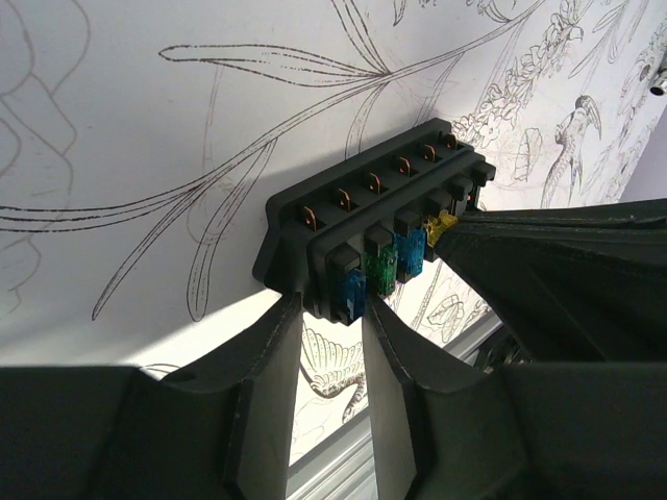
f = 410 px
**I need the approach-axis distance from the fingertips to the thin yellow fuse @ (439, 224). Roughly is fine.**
0.02 m in the pointing direction.

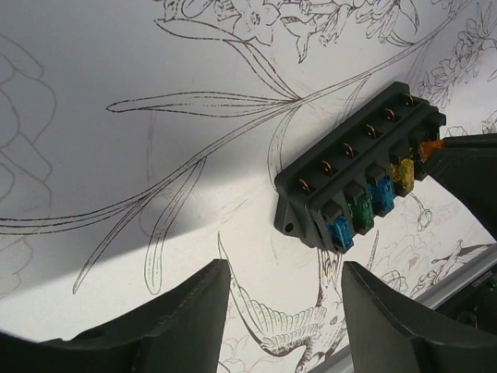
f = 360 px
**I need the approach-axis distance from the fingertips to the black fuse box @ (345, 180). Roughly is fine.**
0.04 m in the pointing direction.

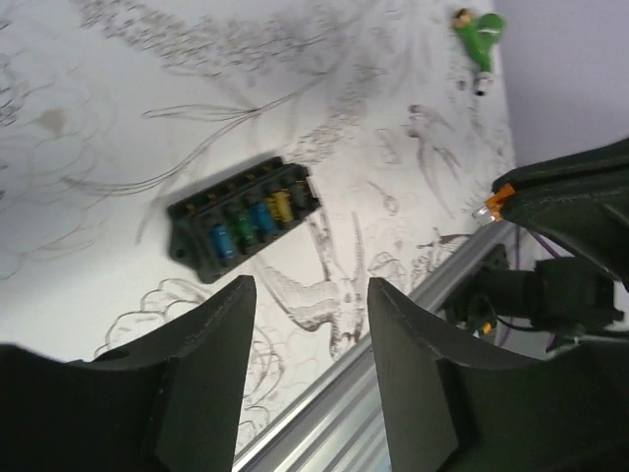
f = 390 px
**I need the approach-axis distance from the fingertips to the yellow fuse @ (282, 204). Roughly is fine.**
0.09 m in the pointing direction.

